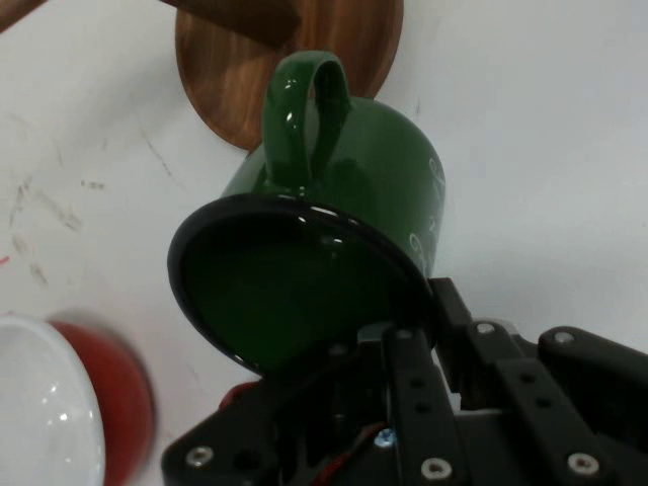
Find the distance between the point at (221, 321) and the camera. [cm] 21.7 cm
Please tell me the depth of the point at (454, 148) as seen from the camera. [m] 0.307 m
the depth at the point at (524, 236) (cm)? 29.2 cm
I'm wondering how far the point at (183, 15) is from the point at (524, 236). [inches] 9.3 in
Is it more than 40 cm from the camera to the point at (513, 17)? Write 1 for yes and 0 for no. 0
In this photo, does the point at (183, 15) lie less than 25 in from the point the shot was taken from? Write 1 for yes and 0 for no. 1
